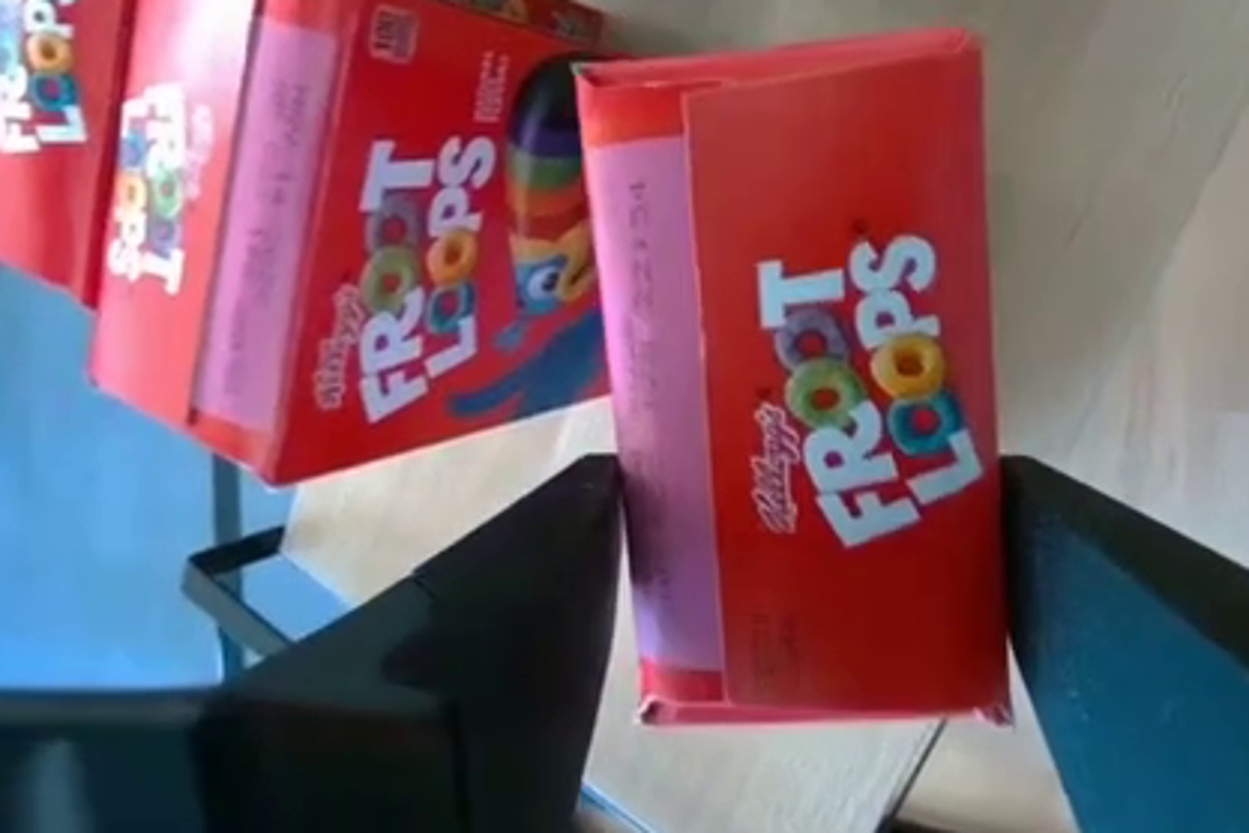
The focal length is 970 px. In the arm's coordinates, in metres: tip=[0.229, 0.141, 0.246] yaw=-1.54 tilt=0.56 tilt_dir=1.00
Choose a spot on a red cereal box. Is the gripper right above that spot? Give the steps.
Red cereal box: at (813, 462)
Going straight down, the gripper lands at: (821, 504)
Error right in the image ≈ 0.004 m
Error up in the image ≈ 0.008 m
Image right, in the arm's axes = (cos(yaw), sin(yaw)) = (cos(-1.54), sin(-1.54)) = (0.031, -1.000)
Image up, in the arm's axes = (-sin(yaw), cos(yaw)) = (1.000, 0.031)
Move = error right × image right + error up × image up = 0.004 × (0.031, -1.000) + 0.008 × (1.000, 0.031) = (0.008, -0.004) m
New position = tip + move = (0.229, 0.141) + (0.008, -0.004) = (0.237, 0.137) m
Length of the move = √(0.008² + (-0.004)²) = 0.009 m
Lined up (within 0.02 m)? 0.009 < 0.02, so yes
